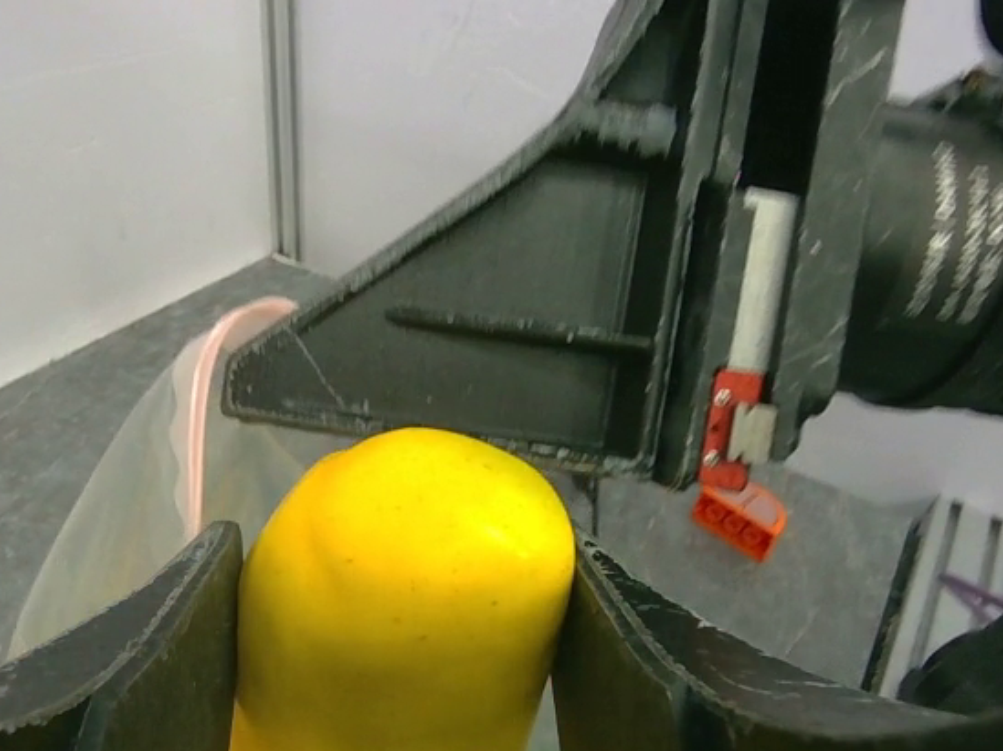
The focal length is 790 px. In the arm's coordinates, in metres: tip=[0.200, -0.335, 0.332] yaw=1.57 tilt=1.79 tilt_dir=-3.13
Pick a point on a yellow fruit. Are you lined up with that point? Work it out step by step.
Yellow fruit: pixel (410, 565)
Going straight down, the gripper lands at: (398, 539)
Gap right in the image ≈ 0.001 m
Gap up in the image ≈ -0.029 m
Image right, in the arm's axes = (cos(yaw), sin(yaw)) = (cos(1.57), sin(1.57)) = (0.001, 1.000)
Image up, in the arm's axes = (-sin(yaw), cos(yaw)) = (-1.000, 0.001)
Move = gap right × image right + gap up × image up = 0.001 × (0.001, 1.000) + (-0.029) × (-1.000, 0.001) = (0.029, 0.001) m
New position = tip + move = (0.200, -0.335) + (0.029, 0.001) = (0.229, -0.334) m
Distance to move = √(0.029² + 0.001²) = 0.029 m
Lined up (within 0.02 m)? 0.029 ≥ 0.02, so no
